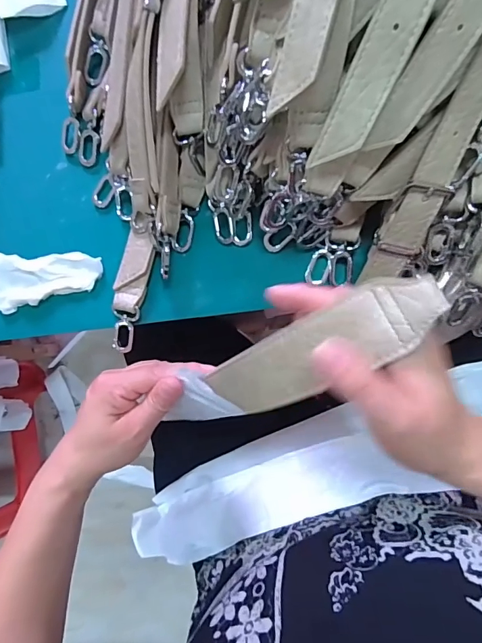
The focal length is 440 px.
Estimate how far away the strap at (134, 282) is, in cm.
35.7
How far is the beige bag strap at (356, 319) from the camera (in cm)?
24.7
